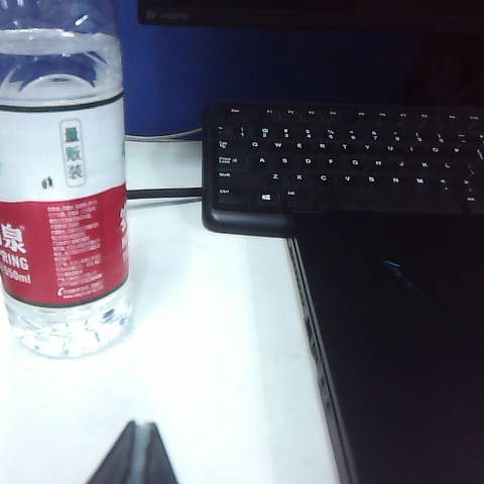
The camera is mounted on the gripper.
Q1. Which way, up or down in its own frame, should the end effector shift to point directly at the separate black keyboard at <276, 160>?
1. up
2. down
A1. 2. down

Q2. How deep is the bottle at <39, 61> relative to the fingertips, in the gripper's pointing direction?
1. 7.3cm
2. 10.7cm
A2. 2. 10.7cm

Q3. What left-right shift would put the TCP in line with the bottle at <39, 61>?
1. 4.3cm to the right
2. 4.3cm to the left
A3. 2. 4.3cm to the left

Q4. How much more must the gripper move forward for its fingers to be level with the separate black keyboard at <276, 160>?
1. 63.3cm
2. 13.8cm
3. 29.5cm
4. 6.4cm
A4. 3. 29.5cm

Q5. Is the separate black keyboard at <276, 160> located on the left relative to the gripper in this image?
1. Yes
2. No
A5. 2. No

